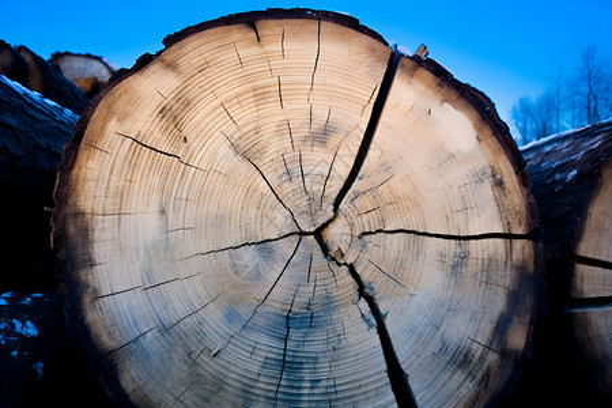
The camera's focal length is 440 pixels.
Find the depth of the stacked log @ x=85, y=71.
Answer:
2.57 m.
